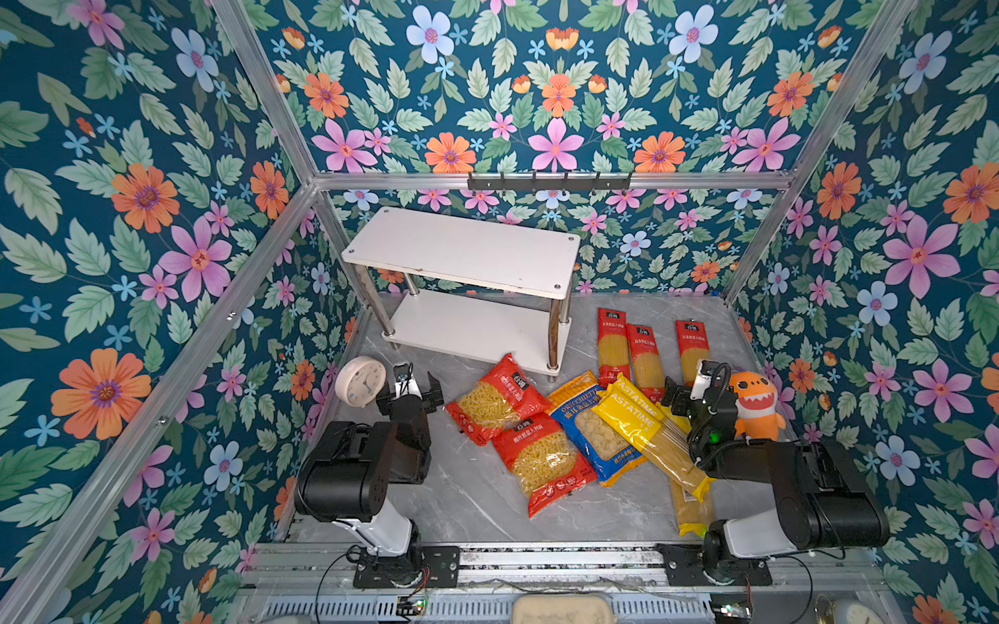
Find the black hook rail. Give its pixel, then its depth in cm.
(503, 183), 93.9 cm
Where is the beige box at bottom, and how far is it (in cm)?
(538, 608), 67.8 cm
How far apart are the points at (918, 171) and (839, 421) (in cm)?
51.7
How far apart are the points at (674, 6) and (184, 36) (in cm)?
83.9
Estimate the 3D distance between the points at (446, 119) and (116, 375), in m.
0.73
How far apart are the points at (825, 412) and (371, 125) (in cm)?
123.4
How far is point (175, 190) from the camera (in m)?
0.61
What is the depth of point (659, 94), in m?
0.80
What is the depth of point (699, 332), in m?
1.11
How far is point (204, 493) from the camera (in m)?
0.68
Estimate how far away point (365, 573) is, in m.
0.75
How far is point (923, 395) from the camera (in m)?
0.67
